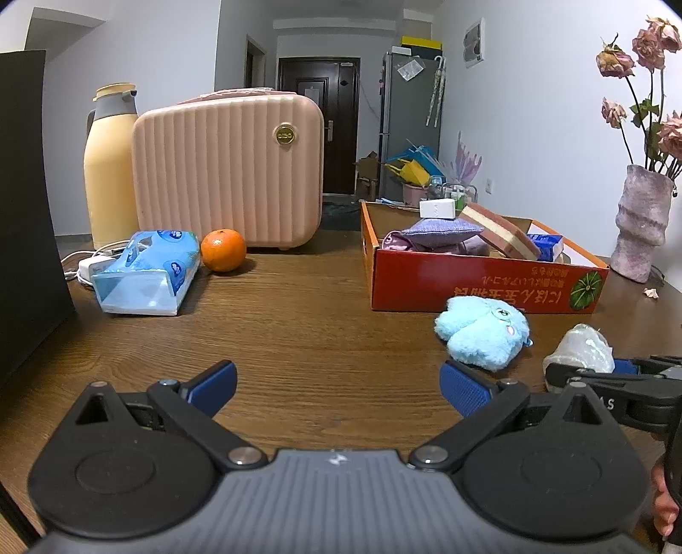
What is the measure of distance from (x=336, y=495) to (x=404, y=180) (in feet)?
9.191

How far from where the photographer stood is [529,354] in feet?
0.903

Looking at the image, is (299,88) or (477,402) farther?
(299,88)

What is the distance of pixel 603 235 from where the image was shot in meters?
0.796

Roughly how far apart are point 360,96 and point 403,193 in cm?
235.6

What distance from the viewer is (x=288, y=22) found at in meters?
3.315

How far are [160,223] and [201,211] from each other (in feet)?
0.259

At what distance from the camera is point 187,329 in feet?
0.973

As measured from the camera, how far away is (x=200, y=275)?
1.337 feet

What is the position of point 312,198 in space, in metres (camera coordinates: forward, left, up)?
(0.448, 0.039, 0.124)

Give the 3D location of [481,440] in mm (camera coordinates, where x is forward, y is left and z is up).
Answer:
(65, -34, -37)

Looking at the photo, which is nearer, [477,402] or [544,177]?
[477,402]

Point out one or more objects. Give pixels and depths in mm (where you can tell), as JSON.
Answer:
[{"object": "yellow thermos", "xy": [109, 166], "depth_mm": 417}, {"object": "blue tissue pack", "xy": [145, 273], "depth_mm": 288}, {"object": "black panel", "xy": [26, 205]}, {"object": "pink ribbed case", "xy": [228, 168], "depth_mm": 417}, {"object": "plush", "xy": [484, 335], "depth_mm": 253}]

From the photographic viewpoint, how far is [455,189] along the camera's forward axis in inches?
73.23

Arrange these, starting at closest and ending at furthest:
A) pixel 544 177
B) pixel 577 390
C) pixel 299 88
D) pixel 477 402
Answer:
pixel 577 390
pixel 477 402
pixel 544 177
pixel 299 88

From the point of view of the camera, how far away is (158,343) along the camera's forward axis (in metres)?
0.271

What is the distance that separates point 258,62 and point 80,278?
13.561ft

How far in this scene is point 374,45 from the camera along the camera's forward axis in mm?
3657
